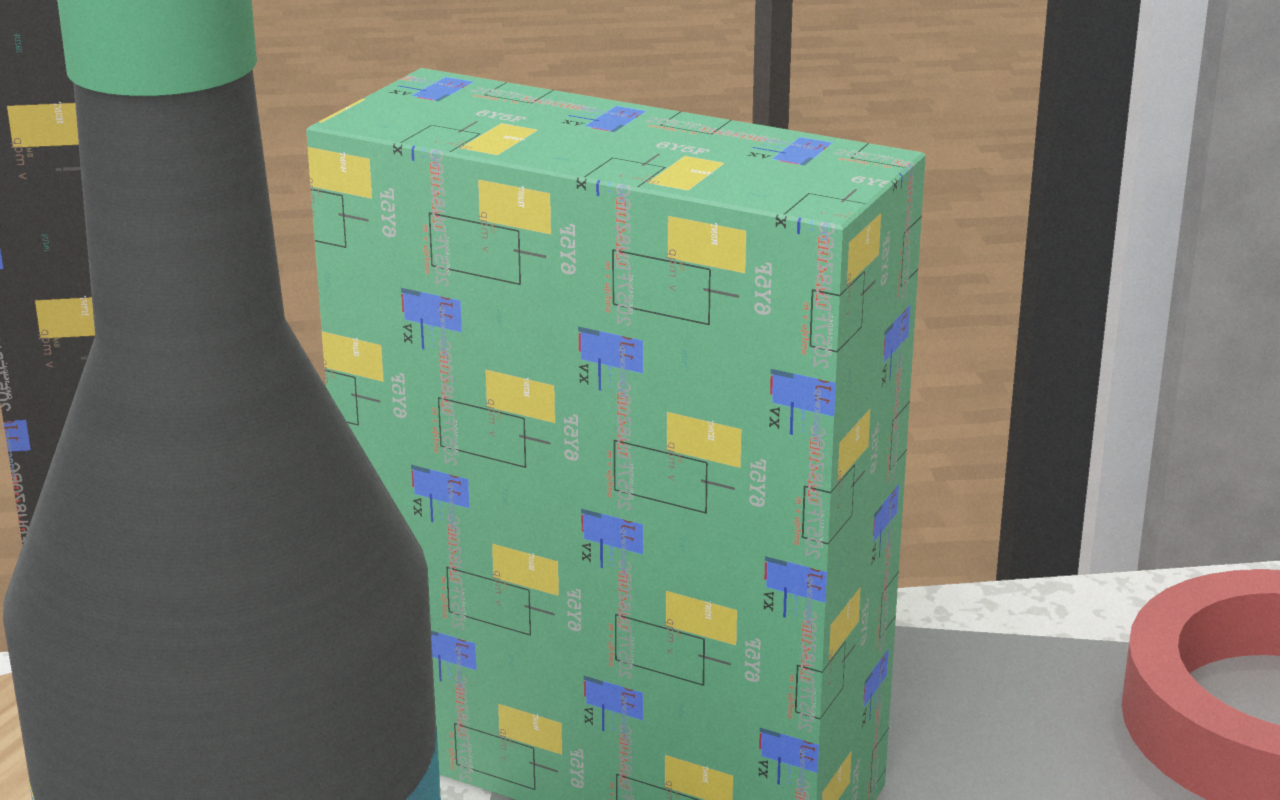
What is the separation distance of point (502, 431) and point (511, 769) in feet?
0.370

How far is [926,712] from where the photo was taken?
2.184 ft

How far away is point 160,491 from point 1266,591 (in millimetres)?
440

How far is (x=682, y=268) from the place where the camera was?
1.709 feet

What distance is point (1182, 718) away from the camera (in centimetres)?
62.4

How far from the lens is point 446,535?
59.4cm

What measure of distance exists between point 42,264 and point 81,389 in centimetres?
159.5

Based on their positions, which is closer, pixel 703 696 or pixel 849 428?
pixel 849 428

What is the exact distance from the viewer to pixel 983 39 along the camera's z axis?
4373 mm

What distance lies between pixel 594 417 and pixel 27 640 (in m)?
0.215

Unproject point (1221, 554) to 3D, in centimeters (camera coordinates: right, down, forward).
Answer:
(50.5, 13.4, 183.5)

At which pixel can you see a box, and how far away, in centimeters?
[631,428], 54.9 centimeters

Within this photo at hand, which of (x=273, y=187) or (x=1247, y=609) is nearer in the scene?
(x=1247, y=609)

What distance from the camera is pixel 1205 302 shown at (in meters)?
1.719

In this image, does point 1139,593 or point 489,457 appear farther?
point 1139,593

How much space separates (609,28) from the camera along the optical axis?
4.442 metres

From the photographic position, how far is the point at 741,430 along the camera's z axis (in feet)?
1.748

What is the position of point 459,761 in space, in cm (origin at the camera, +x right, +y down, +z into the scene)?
(-5.4, 10.8, 63.0)
